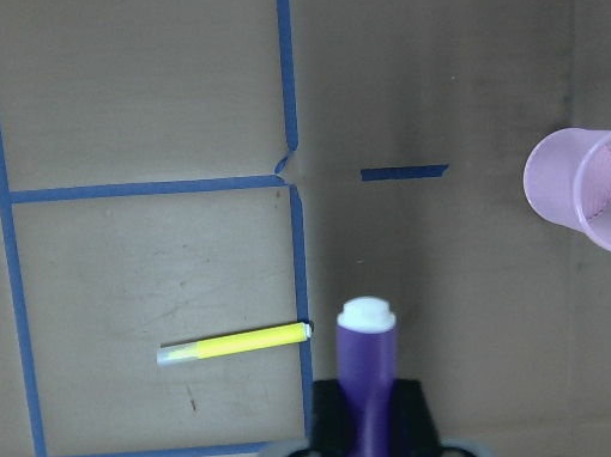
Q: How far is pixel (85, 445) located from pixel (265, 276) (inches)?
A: roughly 8.8 in
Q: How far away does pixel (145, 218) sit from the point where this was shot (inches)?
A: roughly 18.6 in
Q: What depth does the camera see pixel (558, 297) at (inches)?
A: roughly 19.0 in
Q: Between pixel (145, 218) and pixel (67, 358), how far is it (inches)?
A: roughly 5.6 in
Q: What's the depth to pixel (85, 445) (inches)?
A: roughly 20.1 in
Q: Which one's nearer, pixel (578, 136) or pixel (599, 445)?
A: pixel (578, 136)
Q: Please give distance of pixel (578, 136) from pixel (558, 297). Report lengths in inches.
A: roughly 5.9 in
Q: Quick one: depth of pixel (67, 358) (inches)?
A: roughly 19.5 in
